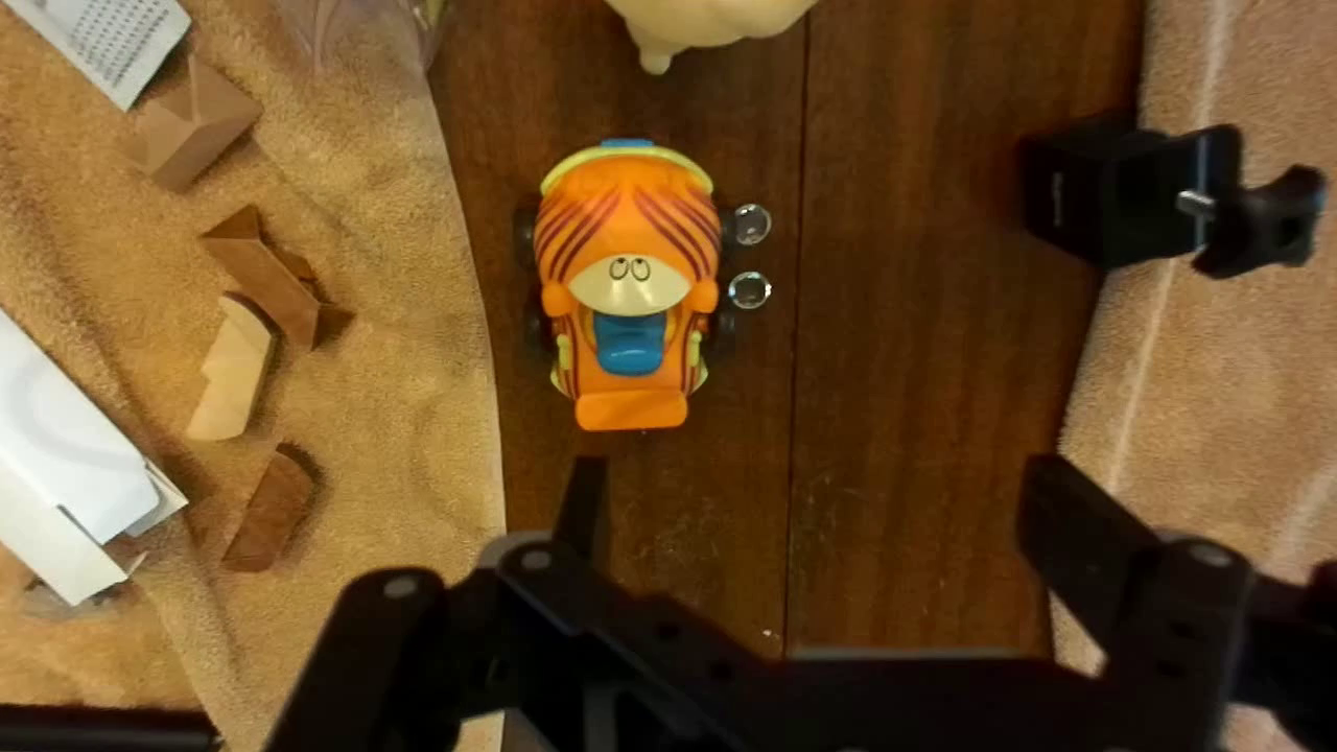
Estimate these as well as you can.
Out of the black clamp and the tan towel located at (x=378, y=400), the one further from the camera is the tan towel.
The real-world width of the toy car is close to 72 millimeters.
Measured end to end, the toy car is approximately 121 millimeters.
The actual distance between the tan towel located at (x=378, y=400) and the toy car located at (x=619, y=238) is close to 169 millimeters.
